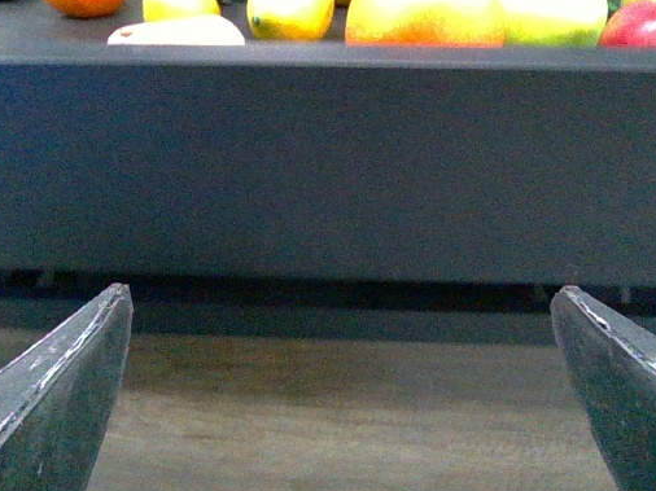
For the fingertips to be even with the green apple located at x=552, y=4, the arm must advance 0.230 m.
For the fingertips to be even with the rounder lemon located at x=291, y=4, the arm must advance 0.330 m.
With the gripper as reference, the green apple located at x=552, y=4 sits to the right.
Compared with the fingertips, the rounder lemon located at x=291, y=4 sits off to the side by 0.013 m to the left.
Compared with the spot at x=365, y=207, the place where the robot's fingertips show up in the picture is lower.
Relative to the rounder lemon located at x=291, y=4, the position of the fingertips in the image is lower.
